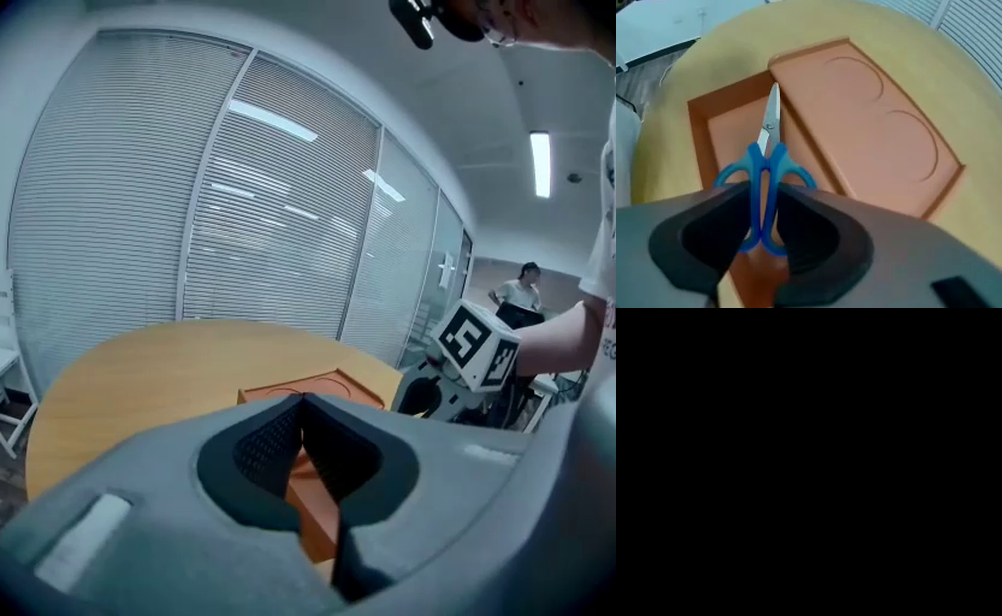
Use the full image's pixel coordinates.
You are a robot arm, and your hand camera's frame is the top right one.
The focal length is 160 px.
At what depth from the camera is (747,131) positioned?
227 mm

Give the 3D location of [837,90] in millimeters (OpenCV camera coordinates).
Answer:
(37, -76, 191)

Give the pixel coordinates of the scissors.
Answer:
[765,162]

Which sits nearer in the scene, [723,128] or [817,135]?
[817,135]

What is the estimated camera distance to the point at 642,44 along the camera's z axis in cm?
89.2

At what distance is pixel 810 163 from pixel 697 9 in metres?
1.861

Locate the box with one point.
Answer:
(720, 124)

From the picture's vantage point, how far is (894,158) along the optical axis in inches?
6.80

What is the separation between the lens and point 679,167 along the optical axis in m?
0.199

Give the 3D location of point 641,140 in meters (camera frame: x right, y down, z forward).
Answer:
(-0.285, -0.002, 0.193)

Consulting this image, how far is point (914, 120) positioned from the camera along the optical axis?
0.626ft

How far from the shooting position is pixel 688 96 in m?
0.234

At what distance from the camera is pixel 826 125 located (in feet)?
0.571

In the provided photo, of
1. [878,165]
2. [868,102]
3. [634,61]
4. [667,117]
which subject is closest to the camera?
[878,165]

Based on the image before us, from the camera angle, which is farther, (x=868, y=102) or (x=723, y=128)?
(x=723, y=128)

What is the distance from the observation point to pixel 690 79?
24.5cm

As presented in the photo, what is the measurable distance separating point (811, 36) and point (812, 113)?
11.51 inches

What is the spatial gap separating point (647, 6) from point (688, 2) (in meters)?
0.430

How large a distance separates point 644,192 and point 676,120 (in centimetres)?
13.1
